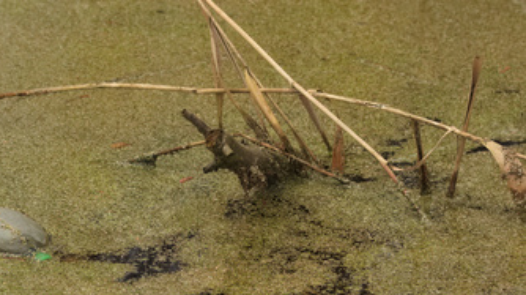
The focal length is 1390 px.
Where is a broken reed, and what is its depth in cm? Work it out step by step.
Pixel: (465, 126)
Endpoints: (451, 196), (477, 56)
Apparent size = √((477 - 451)² + (196 - 56)²) = 142 px
True size ≈ 28.0 cm
Depth = focal length · true size / apparent size = 1390 · 28.0 / 142 = 274.1 cm
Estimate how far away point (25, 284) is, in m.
2.622
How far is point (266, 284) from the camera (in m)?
2.639
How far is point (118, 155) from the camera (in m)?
3.160
